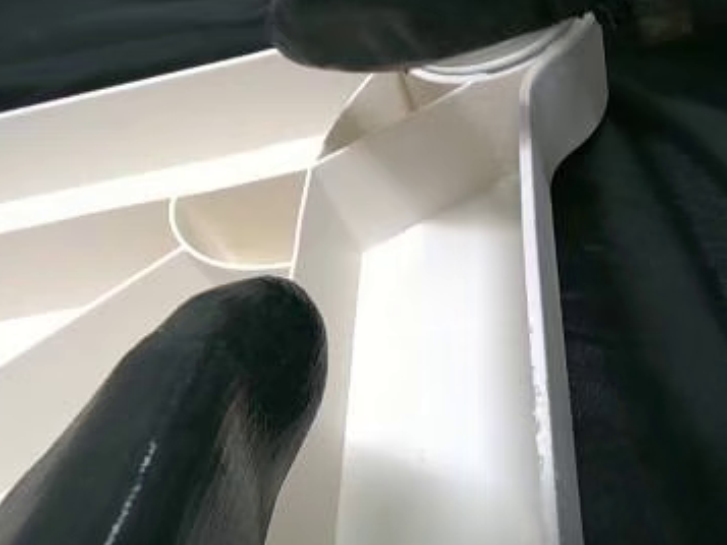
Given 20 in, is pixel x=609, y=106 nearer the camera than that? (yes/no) Yes.
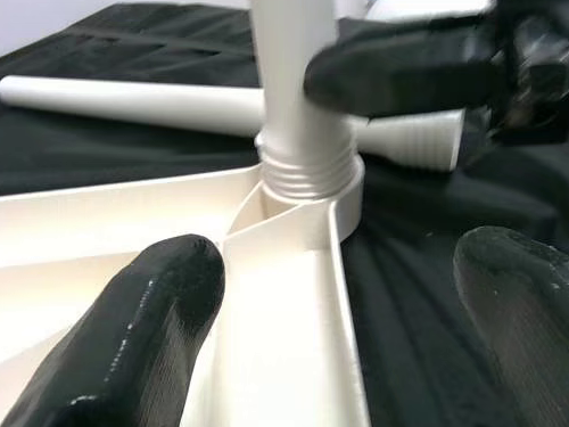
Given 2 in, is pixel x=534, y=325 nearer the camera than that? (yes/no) No.
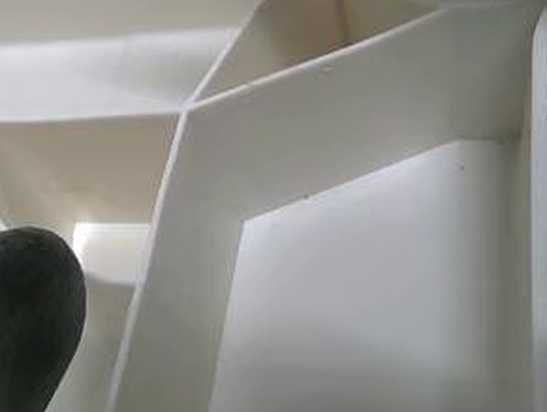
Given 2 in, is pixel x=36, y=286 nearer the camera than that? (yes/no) No.
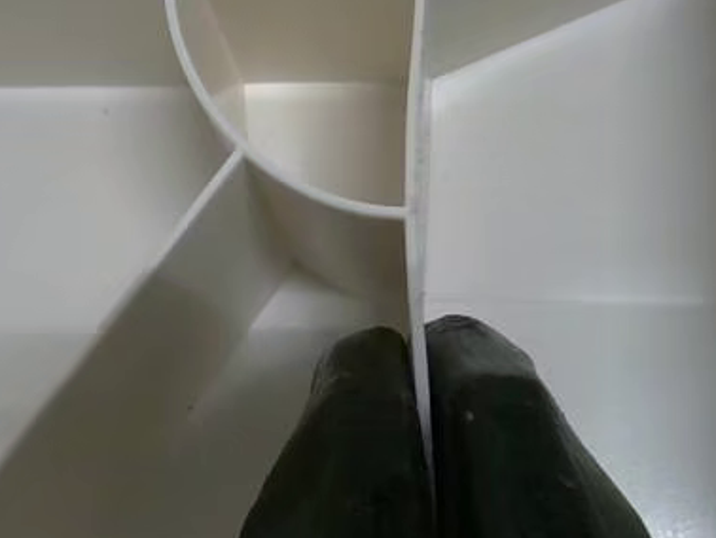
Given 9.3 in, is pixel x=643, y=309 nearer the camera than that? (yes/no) Yes.
